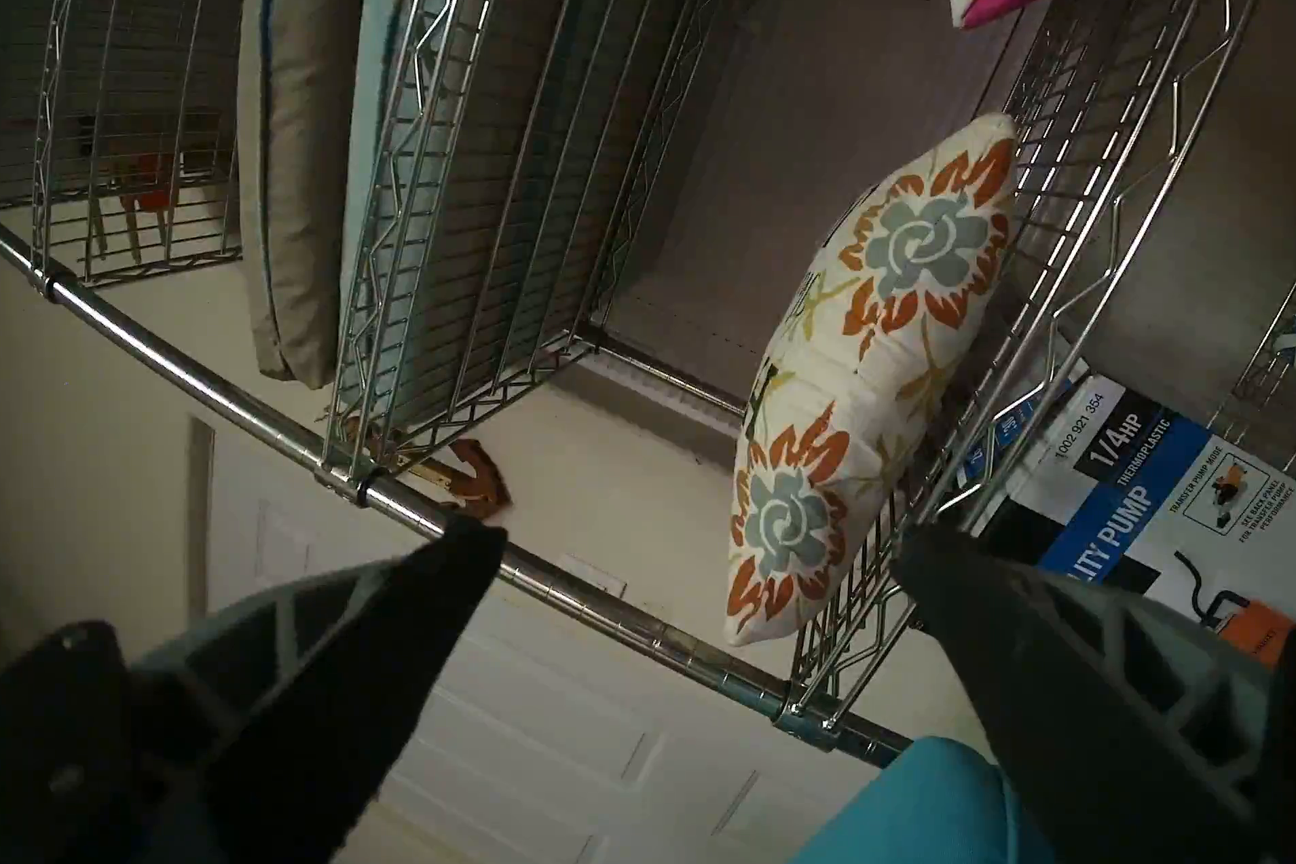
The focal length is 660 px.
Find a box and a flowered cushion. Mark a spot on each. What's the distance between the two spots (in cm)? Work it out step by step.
Box: pixel (1132, 498), depth: about 35.7 cm
Flowered cushion: pixel (866, 349), depth: about 35.9 cm
Difference across the image: about 17.7 cm
Depth difference = 35.9 - 35.7 = 0.2 cm
Straight-line distance = sqrt(difference across the image^2 + depth difference^2) = sqrt(17.7^2 + 0.2^2) = 17.7 cm
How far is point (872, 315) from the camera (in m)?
0.359
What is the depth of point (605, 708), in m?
1.151
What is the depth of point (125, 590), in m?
1.421
